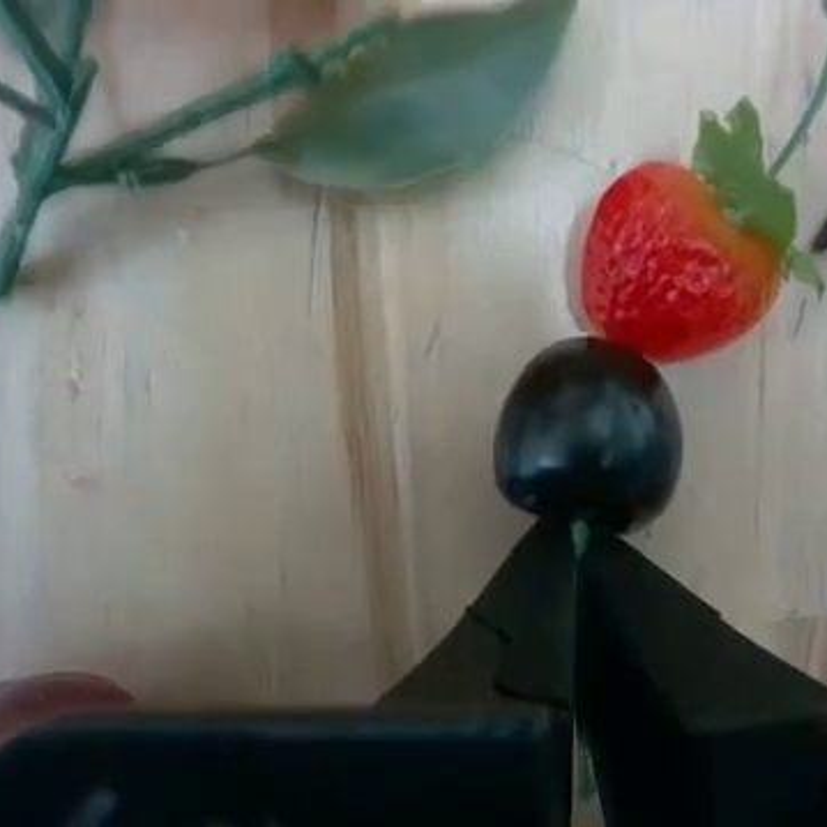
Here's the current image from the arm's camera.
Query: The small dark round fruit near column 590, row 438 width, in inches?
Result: The real-world width of the small dark round fruit near column 590, row 438 is close to 0.9 in.
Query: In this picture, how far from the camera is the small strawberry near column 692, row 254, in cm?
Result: The small strawberry near column 692, row 254 sits 9.3 cm from the camera.
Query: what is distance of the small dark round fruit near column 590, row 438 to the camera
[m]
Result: The distance between the lens and the small dark round fruit near column 590, row 438 is 0.092 m.
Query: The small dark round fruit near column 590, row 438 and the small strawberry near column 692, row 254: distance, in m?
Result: A string stretched from the small dark round fruit near column 590, row 438 to the small strawberry near column 692, row 254 would measure 0.026 m.
